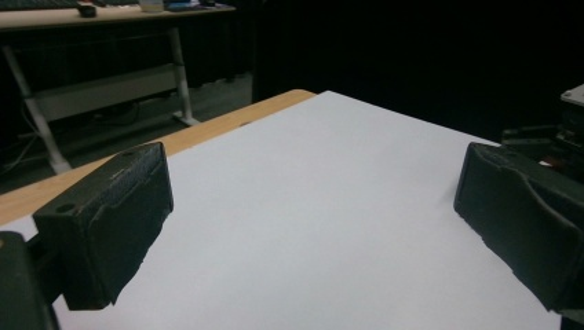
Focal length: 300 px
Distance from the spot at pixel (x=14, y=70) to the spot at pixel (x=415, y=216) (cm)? 168
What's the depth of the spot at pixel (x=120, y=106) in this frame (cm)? 204
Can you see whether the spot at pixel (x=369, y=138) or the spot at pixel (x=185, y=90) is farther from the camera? spot at pixel (x=185, y=90)
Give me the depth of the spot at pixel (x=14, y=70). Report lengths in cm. 127
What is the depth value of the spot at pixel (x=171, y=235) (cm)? 34
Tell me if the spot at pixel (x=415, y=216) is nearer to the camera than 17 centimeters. Nope.
